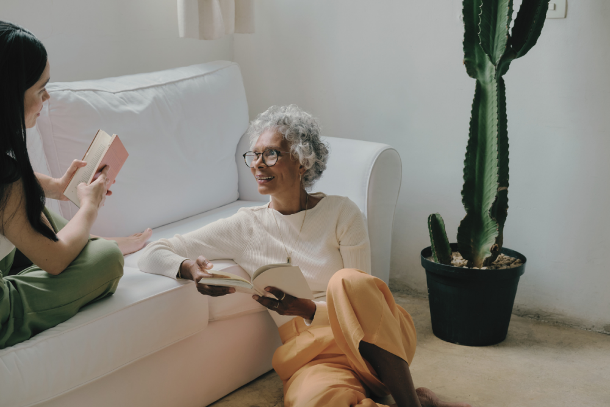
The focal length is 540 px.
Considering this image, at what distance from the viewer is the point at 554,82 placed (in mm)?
2062

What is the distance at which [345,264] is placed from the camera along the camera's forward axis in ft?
5.19

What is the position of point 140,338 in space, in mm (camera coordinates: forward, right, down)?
(1354, -415, 342)

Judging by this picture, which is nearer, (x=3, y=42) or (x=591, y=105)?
(x=3, y=42)

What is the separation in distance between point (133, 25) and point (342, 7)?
951 millimetres

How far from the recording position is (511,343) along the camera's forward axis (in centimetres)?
204

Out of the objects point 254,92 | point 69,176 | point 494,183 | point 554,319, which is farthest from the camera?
point 254,92

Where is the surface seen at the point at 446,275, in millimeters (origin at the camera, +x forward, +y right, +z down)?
(1965, 519, 264)

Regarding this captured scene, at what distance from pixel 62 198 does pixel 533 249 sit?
1.80m

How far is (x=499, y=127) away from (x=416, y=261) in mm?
872

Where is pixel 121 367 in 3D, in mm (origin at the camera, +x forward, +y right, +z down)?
(1327, -453, 406)

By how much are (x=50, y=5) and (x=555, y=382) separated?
7.42 ft

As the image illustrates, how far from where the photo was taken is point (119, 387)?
1.37 m

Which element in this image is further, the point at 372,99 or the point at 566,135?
the point at 372,99

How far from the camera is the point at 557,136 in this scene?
6.88 feet

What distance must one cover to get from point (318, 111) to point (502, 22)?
3.58 ft

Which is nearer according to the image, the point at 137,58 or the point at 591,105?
the point at 591,105

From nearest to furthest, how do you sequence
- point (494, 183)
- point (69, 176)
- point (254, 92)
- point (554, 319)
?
point (69, 176)
point (494, 183)
point (554, 319)
point (254, 92)

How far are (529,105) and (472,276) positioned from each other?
2.44 feet

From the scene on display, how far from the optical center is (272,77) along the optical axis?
2807 millimetres

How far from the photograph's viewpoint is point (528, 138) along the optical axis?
2.15 metres

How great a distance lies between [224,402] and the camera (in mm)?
1651

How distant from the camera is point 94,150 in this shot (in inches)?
57.7
